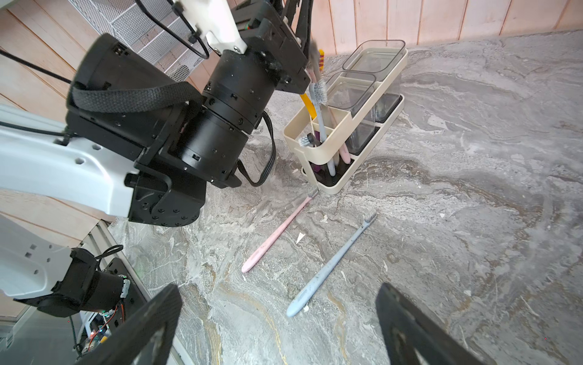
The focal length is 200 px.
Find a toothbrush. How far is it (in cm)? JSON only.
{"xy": [300, 300], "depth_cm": 28.2}
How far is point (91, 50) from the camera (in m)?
0.135
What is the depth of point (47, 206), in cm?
55.0
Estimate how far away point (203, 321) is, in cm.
33.2
